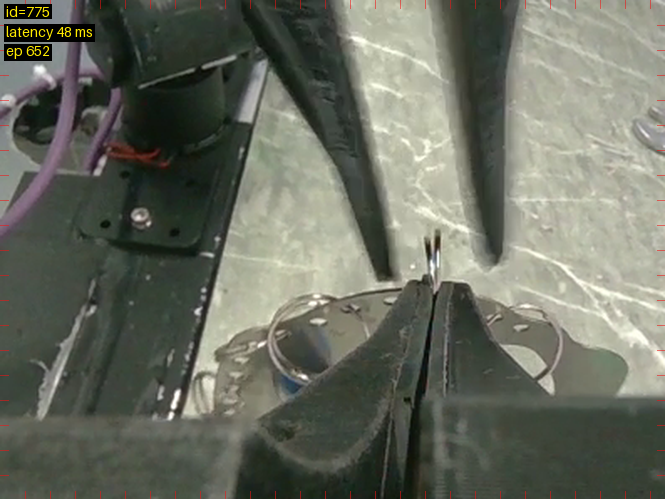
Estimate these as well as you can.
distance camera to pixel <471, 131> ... 0.136 m.
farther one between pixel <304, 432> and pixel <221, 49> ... Pixel <221, 49>.
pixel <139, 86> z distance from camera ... 0.452 m.
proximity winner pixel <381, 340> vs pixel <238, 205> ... Pixel <381, 340>.
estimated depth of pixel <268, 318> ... 0.442 m.
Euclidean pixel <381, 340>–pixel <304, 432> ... 0.034 m.
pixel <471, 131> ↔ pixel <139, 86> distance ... 0.353 m.
